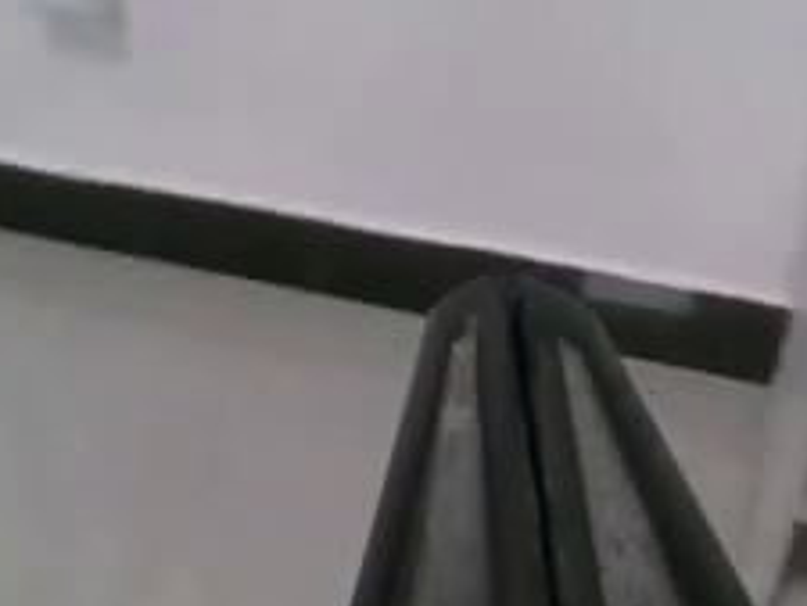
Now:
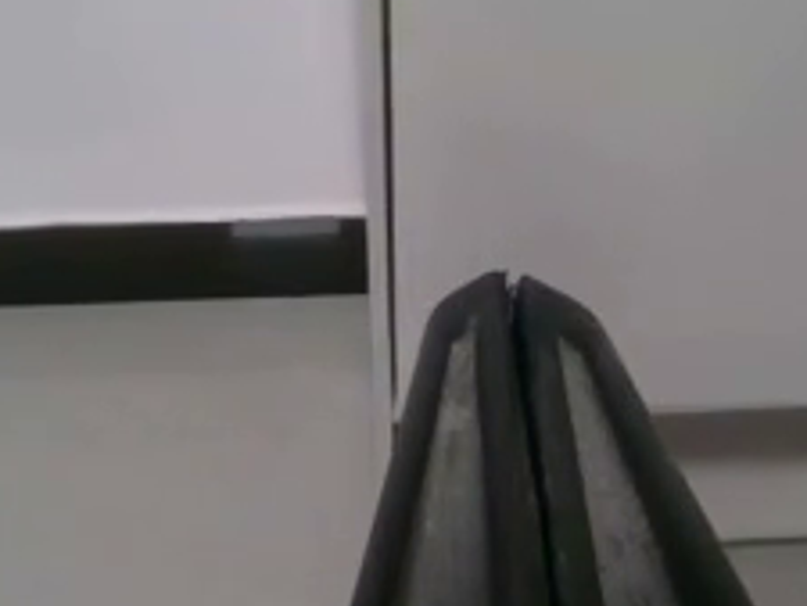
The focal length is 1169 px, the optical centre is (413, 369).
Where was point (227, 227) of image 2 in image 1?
[652, 290]
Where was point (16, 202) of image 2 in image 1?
[463, 224]
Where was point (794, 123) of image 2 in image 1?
out of view
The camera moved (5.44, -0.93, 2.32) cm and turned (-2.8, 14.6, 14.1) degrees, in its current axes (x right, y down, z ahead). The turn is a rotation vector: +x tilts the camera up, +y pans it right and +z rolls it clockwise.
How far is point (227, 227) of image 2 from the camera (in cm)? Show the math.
In image 1: (652, 290)
Lens distortion: small
Corrected for the turn = (652, 290) rotated by (2.8, -14.6, -14.1) degrees = (321, 215)
Disparity in x = 321 - 227 = 94 px
Pixels from centre = 321 - 413 = -92 px
Depth = (focal length * move right - pixels from centre * move ahead) / disparity = (1169 * 5.44 - (-92) * 2.32) / 94 = (6359.36 - (-213.44)) / 94 = 6572.8 / 94 = 69.9 cm
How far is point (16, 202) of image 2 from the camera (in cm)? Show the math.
In image 1: (463, 224)
Lens distortion: small
Corrected for the turn = (463, 224) rotated by (2.8, -14.6, -14.1) degrees = (118, 191)
Disparity in x = 118 - 16 = 102 px
Pixels from centre = 118 - 413 = -295 px
Depth = (focal length * move right - pixels from centre * move ahead) / disparity = (1169 * 5.44 - (-295) * 2.32) / 102 = (6359.36 - (-684.4)) / 102 = 7043.76 / 102 = 69.1 cm
